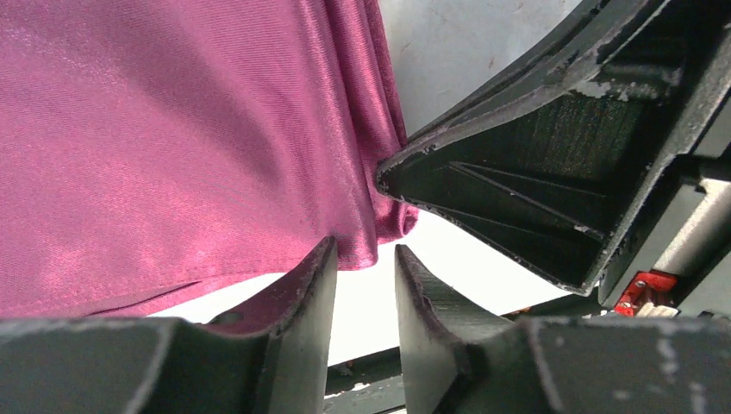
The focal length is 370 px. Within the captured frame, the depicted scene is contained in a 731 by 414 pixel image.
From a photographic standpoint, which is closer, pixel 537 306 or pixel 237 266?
pixel 237 266

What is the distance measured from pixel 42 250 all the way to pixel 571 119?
0.609 feet

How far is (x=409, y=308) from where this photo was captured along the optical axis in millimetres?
90

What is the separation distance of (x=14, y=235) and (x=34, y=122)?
0.048 meters

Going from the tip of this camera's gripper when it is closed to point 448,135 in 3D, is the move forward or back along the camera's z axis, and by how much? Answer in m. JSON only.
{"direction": "back", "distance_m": 0.035}

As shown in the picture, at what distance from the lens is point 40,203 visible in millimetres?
130

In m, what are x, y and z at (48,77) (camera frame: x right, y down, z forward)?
(-0.095, -0.039, 0.110)

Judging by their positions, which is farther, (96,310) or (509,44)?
(96,310)

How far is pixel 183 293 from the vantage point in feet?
0.538

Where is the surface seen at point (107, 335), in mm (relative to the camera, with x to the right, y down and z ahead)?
(-23, 11, 33)

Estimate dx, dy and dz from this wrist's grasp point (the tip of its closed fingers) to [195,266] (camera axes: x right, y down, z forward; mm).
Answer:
(-72, 7, 8)

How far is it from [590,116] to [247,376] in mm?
94

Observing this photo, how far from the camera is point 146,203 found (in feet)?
0.455

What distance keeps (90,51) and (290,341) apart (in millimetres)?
107

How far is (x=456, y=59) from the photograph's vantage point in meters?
0.137

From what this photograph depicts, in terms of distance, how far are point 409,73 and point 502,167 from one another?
0.051m

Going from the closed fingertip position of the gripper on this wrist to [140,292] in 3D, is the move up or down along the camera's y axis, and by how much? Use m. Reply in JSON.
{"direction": "down", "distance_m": 0.019}

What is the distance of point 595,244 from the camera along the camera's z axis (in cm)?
10.8

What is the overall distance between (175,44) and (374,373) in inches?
8.31

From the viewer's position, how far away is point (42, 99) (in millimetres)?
113

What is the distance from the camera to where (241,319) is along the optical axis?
0.239 feet

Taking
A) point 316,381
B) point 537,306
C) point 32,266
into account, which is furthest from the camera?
point 537,306

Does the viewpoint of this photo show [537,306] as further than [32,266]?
Yes

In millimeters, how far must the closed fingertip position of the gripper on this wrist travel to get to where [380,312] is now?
71

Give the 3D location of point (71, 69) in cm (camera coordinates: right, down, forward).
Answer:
(-8.9, -4.2, 11.0)

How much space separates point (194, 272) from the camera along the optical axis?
158 millimetres

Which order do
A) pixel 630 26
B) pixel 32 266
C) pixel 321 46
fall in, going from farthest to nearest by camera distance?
pixel 32 266 > pixel 321 46 > pixel 630 26
